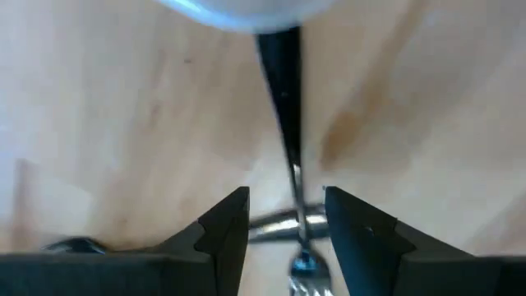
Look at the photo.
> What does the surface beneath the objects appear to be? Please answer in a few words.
A light wooden surface
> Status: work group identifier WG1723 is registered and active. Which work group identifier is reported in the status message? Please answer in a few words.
WG1723
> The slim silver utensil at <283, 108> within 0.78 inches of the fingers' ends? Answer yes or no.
no
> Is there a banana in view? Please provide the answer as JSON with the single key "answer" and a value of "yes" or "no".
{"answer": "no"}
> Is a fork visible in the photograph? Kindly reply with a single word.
Yes
